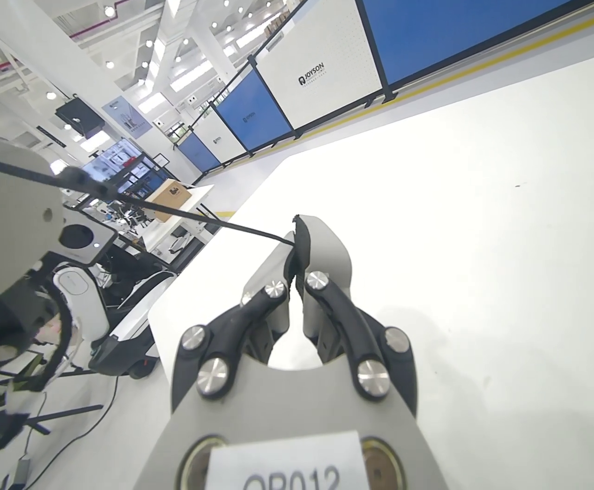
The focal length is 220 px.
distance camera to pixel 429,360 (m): 0.15
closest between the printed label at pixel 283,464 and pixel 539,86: printed label at pixel 283,464
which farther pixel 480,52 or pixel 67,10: pixel 67,10
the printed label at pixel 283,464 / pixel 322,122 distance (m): 3.05
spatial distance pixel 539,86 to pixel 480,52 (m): 2.06
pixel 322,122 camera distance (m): 2.70
